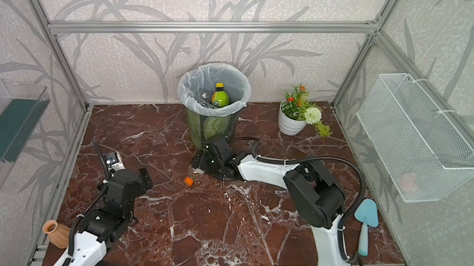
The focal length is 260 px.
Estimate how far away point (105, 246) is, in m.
0.542
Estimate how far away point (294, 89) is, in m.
1.043
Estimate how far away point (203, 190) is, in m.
0.959
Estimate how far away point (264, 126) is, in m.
1.150
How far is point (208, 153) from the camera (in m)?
0.904
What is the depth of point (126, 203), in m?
0.615
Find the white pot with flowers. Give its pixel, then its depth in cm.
(297, 110), 102.9 cm
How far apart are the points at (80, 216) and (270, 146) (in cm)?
75.3
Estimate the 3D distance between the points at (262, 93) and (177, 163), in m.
0.526
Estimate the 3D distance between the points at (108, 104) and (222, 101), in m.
0.562
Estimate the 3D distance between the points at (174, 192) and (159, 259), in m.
0.222
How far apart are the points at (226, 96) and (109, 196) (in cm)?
58.2
